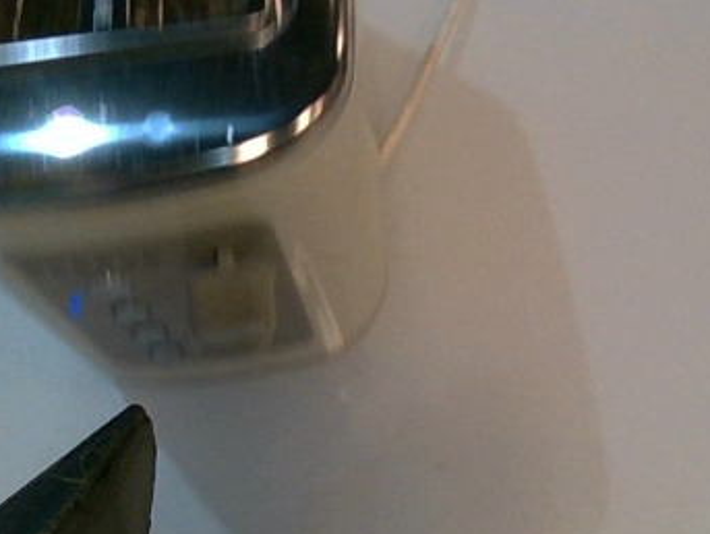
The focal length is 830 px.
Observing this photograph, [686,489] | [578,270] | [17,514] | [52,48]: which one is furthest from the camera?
[578,270]

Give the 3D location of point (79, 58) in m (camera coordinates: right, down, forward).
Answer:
(-0.082, -0.062, 0.252)

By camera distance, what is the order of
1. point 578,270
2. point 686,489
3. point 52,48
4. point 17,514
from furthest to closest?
point 578,270, point 686,489, point 52,48, point 17,514

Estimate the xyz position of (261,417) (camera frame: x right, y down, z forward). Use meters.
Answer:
(-0.043, 0.071, 0.395)

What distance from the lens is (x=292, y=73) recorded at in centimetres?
24.1

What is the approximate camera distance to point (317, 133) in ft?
0.791

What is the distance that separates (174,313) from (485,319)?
16.8 centimetres

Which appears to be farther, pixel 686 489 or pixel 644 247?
pixel 644 247

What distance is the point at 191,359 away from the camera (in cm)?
35.5

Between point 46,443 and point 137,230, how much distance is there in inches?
7.45

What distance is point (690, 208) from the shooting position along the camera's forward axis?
43.1 centimetres

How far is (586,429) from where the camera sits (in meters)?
0.380

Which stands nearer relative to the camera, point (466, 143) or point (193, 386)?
point (193, 386)

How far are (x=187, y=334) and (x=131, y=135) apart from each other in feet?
0.349

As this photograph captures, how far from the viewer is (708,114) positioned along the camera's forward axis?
1.501 feet

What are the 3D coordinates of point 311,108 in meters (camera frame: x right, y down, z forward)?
(-0.012, -0.045, 0.236)

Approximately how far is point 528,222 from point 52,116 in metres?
0.263

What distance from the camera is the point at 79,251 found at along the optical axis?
0.856 ft

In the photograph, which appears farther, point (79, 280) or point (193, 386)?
point (193, 386)

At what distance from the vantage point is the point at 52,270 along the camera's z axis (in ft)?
0.887

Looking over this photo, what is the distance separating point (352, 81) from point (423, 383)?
0.187 metres

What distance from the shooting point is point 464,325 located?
0.408 metres

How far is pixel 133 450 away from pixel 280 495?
11.61 inches
